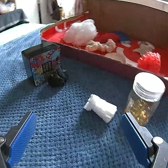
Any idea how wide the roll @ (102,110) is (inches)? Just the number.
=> 1.0
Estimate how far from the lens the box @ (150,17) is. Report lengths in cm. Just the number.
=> 34.6
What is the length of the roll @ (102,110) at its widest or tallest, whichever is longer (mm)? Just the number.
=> 46
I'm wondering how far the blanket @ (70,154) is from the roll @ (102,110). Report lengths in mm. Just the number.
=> 77
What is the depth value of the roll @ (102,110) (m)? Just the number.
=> 0.179
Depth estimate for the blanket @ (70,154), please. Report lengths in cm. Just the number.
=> 14.5
